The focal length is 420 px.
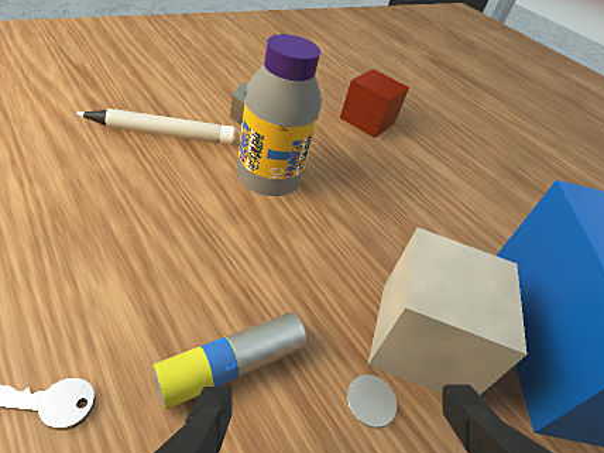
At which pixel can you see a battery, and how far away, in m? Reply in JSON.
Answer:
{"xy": [227, 359], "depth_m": 0.179}

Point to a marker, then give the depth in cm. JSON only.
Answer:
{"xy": [162, 126], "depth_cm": 29.0}

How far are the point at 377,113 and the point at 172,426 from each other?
10.44 inches

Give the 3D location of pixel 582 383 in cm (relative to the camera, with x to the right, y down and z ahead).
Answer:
(11.7, 6.5, 18.0)

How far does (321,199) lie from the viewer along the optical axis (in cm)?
28.6

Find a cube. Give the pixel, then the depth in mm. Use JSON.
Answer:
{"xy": [449, 316], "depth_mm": 175}

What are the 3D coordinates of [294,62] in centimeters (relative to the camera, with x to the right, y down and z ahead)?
(-0.4, -8.8, 22.0)

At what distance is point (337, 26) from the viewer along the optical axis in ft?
1.707

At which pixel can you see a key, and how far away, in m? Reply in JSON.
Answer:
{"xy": [48, 402], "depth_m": 0.168}

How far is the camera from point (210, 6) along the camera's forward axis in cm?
253.6

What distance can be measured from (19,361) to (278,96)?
0.566 feet

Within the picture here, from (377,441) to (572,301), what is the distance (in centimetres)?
10.8

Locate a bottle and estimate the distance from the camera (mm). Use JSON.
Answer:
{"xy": [280, 117], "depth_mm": 235}

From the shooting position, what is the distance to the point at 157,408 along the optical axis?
0.178 m

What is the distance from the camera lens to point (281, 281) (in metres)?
0.234

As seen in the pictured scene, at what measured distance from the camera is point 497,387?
216 mm

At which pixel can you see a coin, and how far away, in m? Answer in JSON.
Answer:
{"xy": [371, 401], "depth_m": 0.196}

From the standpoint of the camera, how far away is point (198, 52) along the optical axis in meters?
0.396

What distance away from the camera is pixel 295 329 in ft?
0.639
